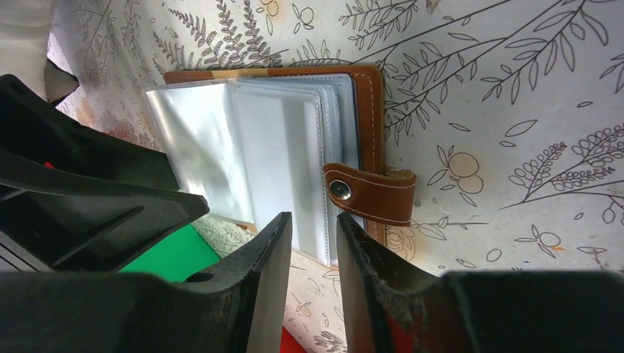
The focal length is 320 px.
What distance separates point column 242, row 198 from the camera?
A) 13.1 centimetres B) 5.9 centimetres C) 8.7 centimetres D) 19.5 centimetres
D
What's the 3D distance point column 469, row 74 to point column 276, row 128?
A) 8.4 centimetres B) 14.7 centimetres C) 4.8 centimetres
A
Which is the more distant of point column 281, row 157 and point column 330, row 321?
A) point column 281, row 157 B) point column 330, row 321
B
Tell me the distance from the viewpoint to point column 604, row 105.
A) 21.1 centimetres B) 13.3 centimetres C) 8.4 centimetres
C
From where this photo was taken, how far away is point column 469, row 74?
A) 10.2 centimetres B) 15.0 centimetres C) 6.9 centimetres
A
